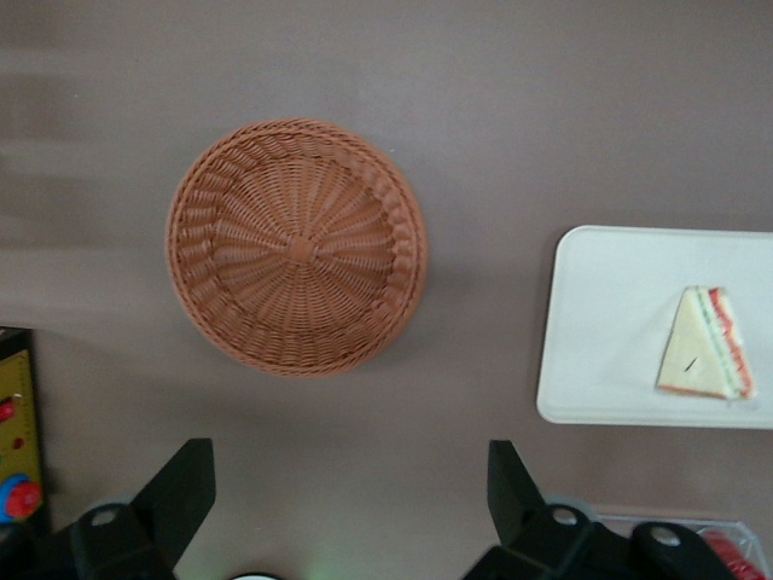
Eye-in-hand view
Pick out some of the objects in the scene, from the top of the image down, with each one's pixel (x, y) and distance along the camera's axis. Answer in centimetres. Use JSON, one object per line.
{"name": "brown wicker basket", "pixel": [297, 247], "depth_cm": 56.9}
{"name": "white tray", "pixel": [615, 293], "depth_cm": 59.8}
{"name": "yellow control box", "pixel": [21, 470], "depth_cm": 60.8}

